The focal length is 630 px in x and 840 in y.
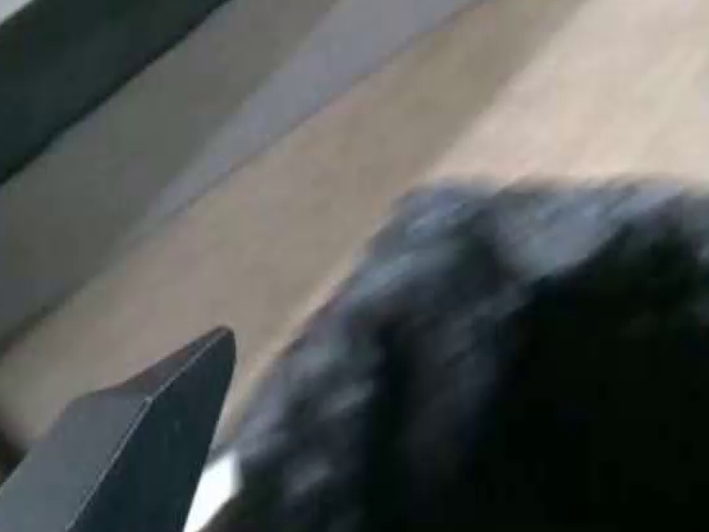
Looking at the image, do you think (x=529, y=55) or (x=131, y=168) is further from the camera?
(x=529, y=55)

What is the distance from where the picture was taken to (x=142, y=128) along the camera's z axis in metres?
0.538

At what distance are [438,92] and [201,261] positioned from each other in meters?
0.249

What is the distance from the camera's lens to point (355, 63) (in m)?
0.591

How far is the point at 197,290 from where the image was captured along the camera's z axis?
0.533 meters

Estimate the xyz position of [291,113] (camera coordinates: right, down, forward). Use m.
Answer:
(-0.054, -0.101, 0.579)

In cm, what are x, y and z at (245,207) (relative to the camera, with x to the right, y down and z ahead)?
(-9.2, -3.7, 56.3)

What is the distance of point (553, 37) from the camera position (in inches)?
24.97

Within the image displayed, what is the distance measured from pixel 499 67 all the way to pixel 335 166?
0.184 meters

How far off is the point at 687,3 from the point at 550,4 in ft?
0.483

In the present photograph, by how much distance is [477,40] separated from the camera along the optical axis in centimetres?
63.8

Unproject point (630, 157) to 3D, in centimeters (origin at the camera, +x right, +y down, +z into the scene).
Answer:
(25.1, -7.5, 54.9)

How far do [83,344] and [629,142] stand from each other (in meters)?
0.502

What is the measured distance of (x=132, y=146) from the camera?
0.539 m

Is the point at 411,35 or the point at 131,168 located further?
the point at 411,35

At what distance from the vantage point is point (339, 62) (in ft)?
1.908

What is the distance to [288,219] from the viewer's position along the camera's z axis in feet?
1.813

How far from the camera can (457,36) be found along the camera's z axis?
0.640 m

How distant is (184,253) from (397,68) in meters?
0.242

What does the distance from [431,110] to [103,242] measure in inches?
11.88

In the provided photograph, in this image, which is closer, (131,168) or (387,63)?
(131,168)
